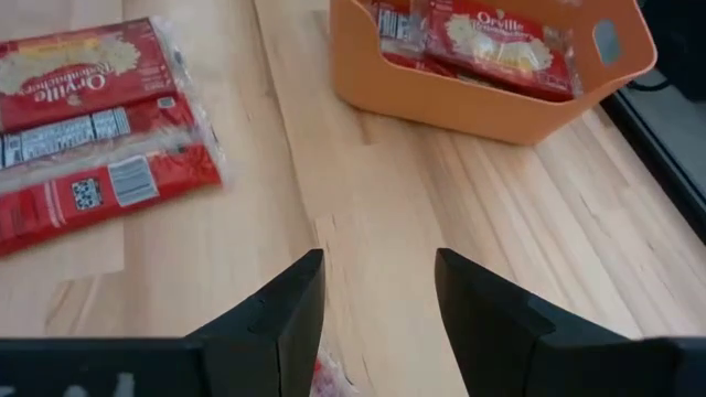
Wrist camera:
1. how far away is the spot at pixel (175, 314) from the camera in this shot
248 mm
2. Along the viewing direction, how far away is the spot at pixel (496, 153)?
372 mm
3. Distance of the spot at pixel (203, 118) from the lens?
323 mm
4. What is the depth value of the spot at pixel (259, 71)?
369 mm
